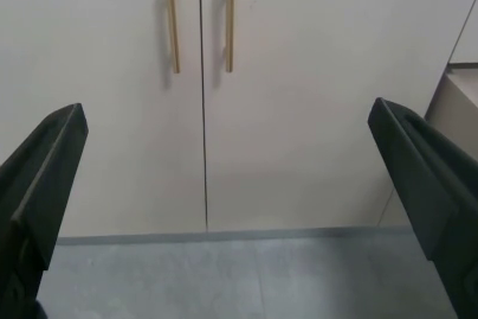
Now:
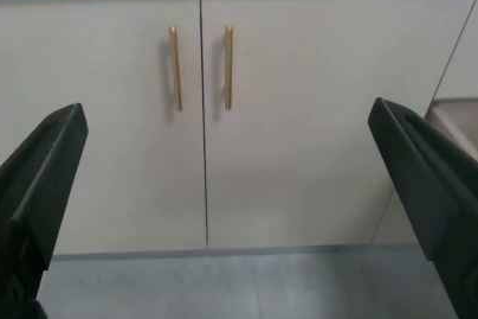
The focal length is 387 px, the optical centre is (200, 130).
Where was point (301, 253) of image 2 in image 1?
[304, 237]
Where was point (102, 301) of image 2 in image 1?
[96, 287]
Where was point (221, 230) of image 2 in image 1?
[222, 211]
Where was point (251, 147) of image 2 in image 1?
[253, 117]
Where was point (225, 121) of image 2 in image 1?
[225, 86]
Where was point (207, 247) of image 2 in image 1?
[207, 230]
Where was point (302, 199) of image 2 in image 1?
[307, 177]
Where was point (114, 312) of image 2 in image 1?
[108, 298]
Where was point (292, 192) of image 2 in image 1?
[297, 169]
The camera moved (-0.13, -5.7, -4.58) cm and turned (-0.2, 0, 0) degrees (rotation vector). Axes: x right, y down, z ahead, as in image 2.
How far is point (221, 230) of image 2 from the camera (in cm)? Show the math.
Match in image 1: (222, 211)
Lens distortion: small
With the camera's turn undone = (222, 211) rotated by (0.2, 0, 0) degrees = (222, 210)
Shift in y = 210 - 230 = -20 px
Pixels from centre = 210 - 130 = 80 px
Depth = (focal length × move down - pixels from centre × move ahead) / shift = (387 × (-5.7) - 80 × (-4.58)) / (-20) = (-2205.9 - (-366.4)) / (-20) = -1839.5 / (-20) = 92.0 cm
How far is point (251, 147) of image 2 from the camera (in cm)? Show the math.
Match in image 1: (253, 117)
Lens distortion: small
With the camera's turn undone = (253, 117) rotated by (0.2, 0, 0) degrees = (253, 116)
Shift in y = 116 - 147 = -31 px
Pixels from centre = 116 - 130 = -14 px
Depth = (focal length × move down - pixels from centre × move ahead) / shift = (387 × (-5.7) - (-14) × (-4.58)) / (-31) = (-2205.9 - 64.12) / (-31) = -2270.02 / (-31) = 73.2 cm
